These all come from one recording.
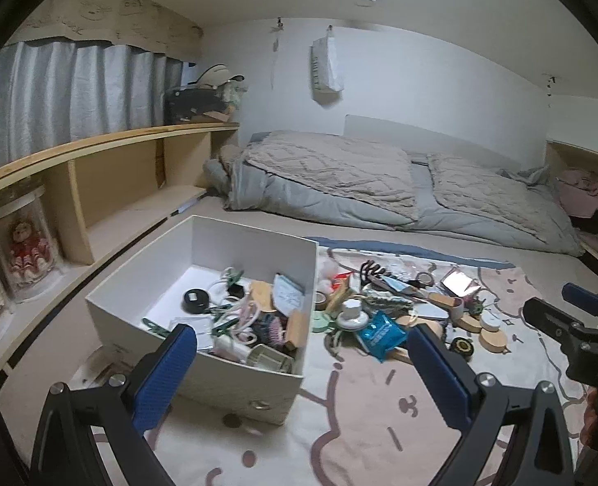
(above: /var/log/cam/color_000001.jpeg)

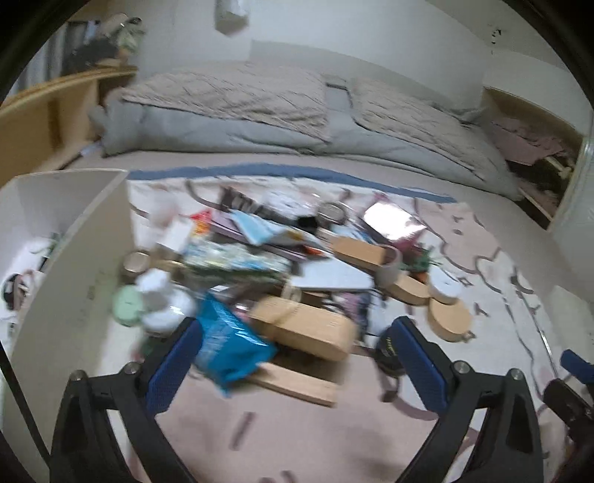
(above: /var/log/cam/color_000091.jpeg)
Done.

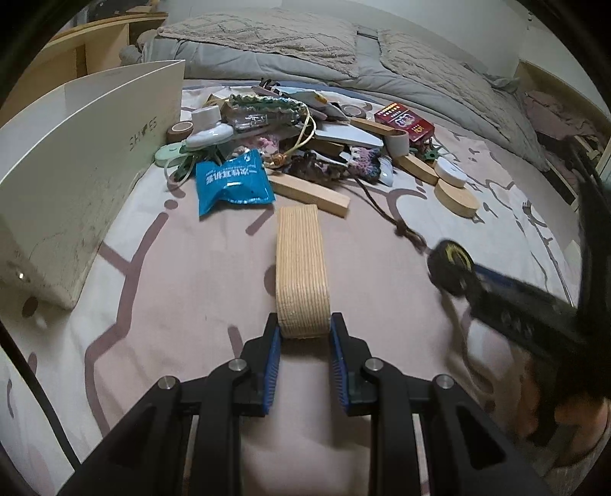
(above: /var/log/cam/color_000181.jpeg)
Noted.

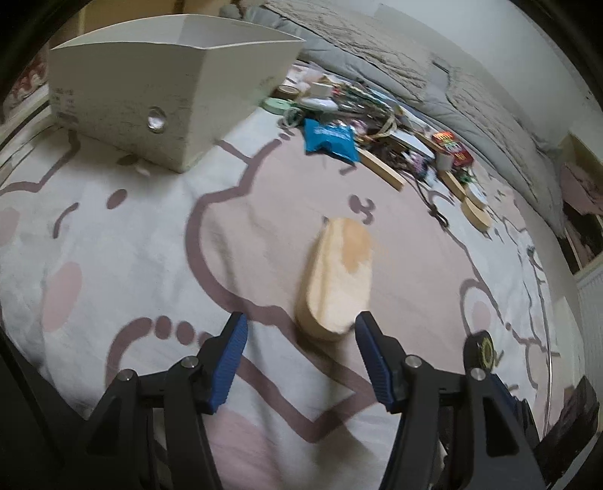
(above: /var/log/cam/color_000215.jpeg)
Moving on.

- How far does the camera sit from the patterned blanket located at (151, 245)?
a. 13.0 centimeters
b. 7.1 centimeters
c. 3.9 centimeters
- a.
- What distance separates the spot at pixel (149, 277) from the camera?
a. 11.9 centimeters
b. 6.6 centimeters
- a.
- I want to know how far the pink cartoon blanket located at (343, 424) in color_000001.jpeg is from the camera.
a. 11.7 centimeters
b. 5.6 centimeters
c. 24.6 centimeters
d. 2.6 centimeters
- c.
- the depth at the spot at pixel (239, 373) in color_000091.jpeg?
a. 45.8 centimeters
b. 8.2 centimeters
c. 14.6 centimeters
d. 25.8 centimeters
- c.
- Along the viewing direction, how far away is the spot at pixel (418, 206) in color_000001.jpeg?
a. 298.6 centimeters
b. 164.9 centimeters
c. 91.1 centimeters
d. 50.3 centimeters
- c.
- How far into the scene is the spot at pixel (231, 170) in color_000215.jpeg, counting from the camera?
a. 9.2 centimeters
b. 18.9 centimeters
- b.
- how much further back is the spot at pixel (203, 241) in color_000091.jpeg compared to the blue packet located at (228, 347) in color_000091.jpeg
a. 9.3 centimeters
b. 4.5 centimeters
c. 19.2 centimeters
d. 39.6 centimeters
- b.
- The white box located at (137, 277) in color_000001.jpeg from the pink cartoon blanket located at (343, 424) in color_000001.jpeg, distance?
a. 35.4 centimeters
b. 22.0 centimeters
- a.
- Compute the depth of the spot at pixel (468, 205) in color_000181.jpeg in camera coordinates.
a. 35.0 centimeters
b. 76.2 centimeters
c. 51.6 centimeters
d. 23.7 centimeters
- d.
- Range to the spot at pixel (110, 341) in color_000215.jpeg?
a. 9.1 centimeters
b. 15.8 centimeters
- a.
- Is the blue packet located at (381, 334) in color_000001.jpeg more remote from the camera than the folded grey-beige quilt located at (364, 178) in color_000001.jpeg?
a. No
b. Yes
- a.
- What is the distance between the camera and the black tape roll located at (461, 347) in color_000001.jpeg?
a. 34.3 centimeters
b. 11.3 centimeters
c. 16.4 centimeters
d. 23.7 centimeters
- a.
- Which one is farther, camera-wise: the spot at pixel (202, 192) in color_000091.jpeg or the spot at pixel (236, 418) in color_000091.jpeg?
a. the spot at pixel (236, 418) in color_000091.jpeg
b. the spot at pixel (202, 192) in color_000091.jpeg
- b.
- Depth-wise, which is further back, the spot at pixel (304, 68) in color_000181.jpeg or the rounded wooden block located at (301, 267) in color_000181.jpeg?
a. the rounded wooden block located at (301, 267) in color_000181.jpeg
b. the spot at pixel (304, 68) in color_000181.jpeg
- b.
